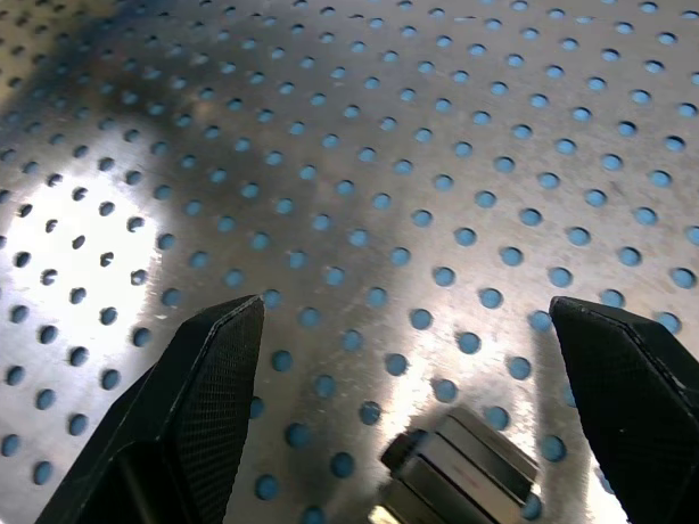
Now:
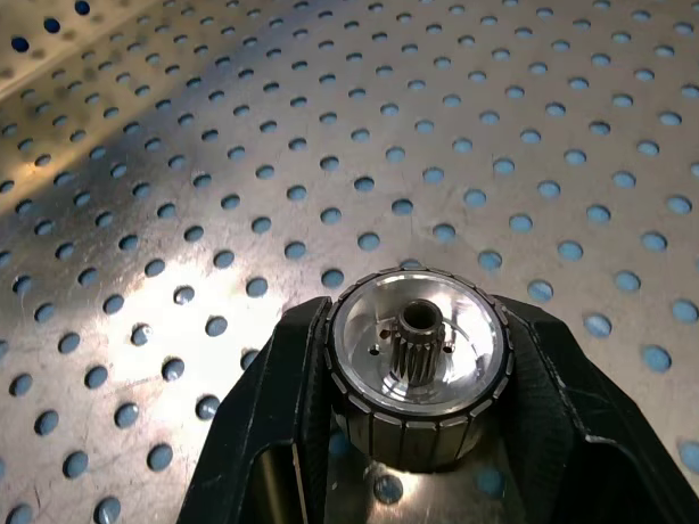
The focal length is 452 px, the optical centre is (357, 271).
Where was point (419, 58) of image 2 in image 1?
out of view
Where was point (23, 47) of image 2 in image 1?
out of view
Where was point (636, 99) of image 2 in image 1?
out of view
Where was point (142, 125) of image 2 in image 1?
out of view
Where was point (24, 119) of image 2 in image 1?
out of view
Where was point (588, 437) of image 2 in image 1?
on the gripper
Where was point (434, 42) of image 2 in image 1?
out of view
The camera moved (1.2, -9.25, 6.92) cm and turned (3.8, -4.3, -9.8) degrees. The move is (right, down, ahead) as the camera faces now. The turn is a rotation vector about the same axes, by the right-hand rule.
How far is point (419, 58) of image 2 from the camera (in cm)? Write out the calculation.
In image 1: out of view, so can't triangulate
Depth by eye ≈ 17.0 cm
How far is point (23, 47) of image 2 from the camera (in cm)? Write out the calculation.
In image 1: out of view, so can't triangulate
Depth by eye ≈ 19.1 cm
